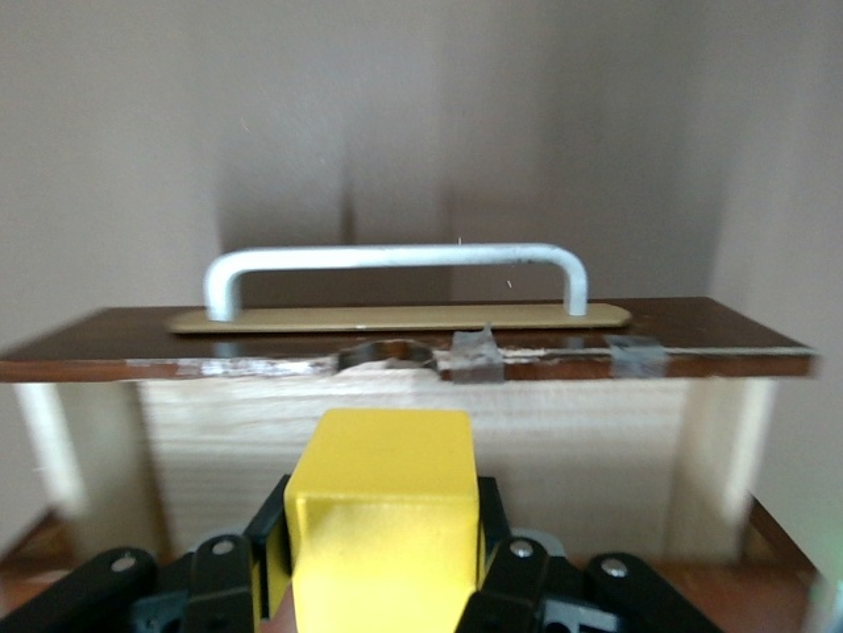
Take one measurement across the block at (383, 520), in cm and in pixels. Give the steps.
Actual size ≈ 4.9 cm
Edge pixels: (287, 520), (480, 520)
Apparent size = 480 − 287 = 193 px
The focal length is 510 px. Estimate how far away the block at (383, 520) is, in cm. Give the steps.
Depth = focal length × actual size / apparent size = 510 × 4.9 / 193 = 12.9 cm
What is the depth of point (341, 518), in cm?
12.8
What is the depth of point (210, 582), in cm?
10.4
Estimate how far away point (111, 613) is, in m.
0.10
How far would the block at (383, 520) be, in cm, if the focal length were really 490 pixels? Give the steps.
Depth = focal length × actual size / apparent size = 490 × 4.9 / 193 = 12.4 cm
